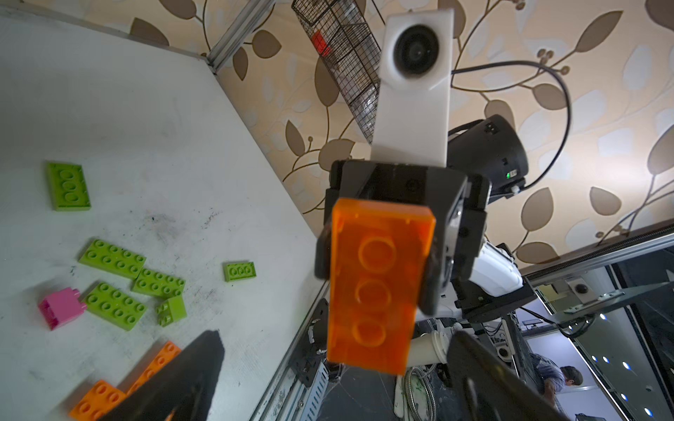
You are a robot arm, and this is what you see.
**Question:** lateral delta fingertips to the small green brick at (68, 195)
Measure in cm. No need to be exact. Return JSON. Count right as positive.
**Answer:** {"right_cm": -35}

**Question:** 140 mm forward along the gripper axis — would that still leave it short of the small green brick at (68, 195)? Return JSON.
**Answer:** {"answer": true}

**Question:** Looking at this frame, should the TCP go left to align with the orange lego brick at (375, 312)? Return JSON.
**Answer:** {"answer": false}

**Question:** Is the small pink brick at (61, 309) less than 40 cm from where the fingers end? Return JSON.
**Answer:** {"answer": true}

